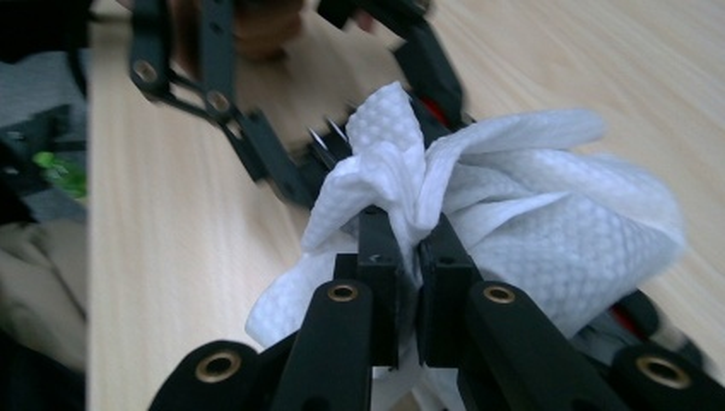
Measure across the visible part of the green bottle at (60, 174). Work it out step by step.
Actual span: about 6.5 cm
Endpoints: (53, 185), (69, 161)
Span in the image = sqrt((69 - 53)^2 + (185 - 161)^2) = 29 px
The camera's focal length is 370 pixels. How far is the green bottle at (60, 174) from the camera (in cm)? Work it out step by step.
Distance = focal length * actual span / span in the image = 370 * 6.5 / 29 = 82.9 cm
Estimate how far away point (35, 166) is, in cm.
103.5
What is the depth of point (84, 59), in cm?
23.3
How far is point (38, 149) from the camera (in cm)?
107.0
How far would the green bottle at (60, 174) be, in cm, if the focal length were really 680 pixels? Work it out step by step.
Distance = focal length * actual span / span in the image = 680 * 6.5 / 29 = 152.4 cm
